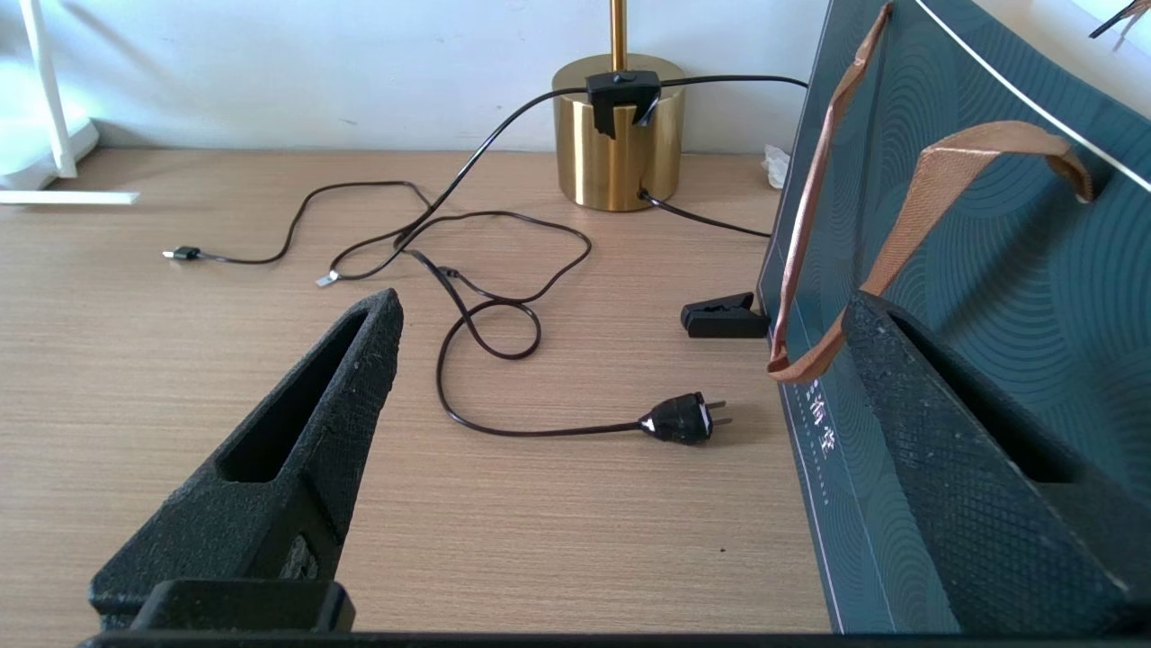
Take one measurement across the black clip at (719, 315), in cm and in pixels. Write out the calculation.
Real size ~ 6.3 cm
Endpoints: (681, 315), (764, 315)
Size in the image = 764 - 681 = 83 px
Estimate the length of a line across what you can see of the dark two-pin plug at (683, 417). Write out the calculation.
Real size ~ 3.1 cm
Endpoints: (676, 398), (693, 444)
Size in the image = sqrt((693 - 676)**2 + (444 - 398)**2) = 49 px
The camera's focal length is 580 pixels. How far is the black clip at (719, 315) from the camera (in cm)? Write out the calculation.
Distance from the camera = focal length * real size / size in the image = 580 * 6.3 / 83 = 44.0 cm
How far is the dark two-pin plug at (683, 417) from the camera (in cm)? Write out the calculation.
Distance from the camera = focal length * real size / size in the image = 580 * 3.1 / 49 = 36.7 cm
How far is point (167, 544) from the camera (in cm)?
6.6
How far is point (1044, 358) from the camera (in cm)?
15.8
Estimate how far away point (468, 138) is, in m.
0.638
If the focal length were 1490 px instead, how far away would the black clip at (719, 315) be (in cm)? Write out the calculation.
Distance from the camera = focal length * real size / size in the image = 1490 * 6.3 / 83 = 113.1 cm
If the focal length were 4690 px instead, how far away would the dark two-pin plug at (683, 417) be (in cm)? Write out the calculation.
Distance from the camera = focal length * real size / size in the image = 4690 * 3.1 / 49 = 296.7 cm
